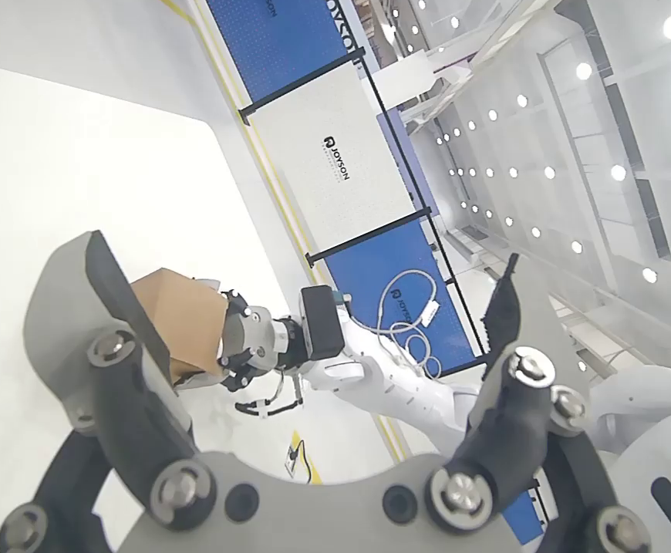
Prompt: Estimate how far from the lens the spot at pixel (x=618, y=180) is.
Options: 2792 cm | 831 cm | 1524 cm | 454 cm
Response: 454 cm

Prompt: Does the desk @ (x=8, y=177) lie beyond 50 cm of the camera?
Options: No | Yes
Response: No

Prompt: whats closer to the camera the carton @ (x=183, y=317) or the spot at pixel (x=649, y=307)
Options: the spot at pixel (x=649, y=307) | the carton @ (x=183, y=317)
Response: the carton @ (x=183, y=317)

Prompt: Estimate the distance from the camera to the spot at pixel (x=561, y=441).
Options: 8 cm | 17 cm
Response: 8 cm

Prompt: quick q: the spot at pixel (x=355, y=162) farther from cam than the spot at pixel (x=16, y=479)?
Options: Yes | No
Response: Yes

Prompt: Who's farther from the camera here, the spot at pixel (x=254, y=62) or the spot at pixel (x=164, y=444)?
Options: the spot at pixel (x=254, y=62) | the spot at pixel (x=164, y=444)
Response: the spot at pixel (x=254, y=62)

